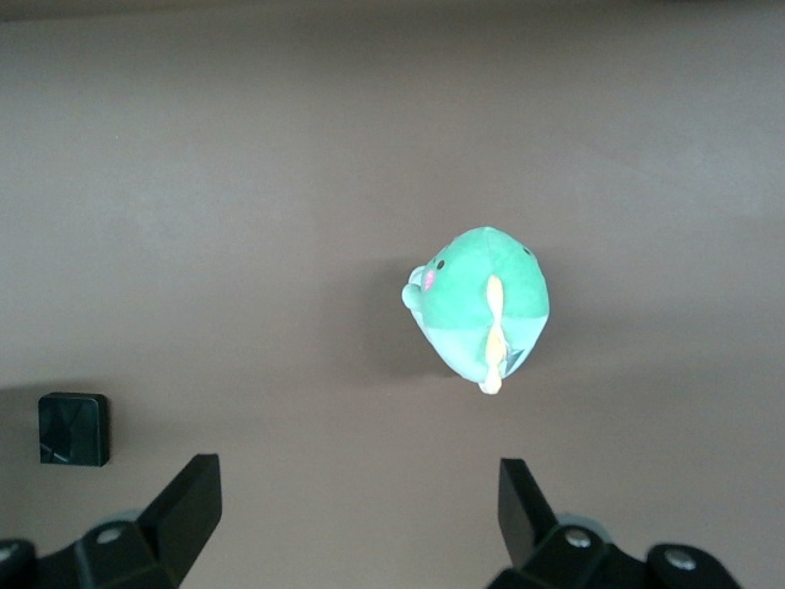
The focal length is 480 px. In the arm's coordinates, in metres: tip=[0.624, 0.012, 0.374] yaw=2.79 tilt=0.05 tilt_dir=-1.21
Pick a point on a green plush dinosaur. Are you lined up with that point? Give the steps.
Green plush dinosaur: at (478, 303)
Where the gripper would land: (394, 323)
Offset right in the image ≈ 0.069 m
Offset up in the image ≈ 0.038 m
Image right, in the arm's axes = (cos(yaw), sin(yaw)) = (cos(2.79), sin(2.79)) = (-0.939, 0.344)
Image up, in the arm's axes = (-sin(yaw), cos(yaw)) = (-0.344, -0.939)
Move = offset right · image right + offset up · image up = 0.069 · (-0.939, 0.344) + 0.038 · (-0.344, -0.939) = (-0.078, -0.012) m
Goal = tip + move = (0.624, 0.012) + (-0.078, -0.012) = (0.546, 0.000) m
Distance to move = √((-0.078)² + (-0.012)²) = 0.079 m
Lined up (within 0.02 m)? 0.079 ≥ 0.02, so no
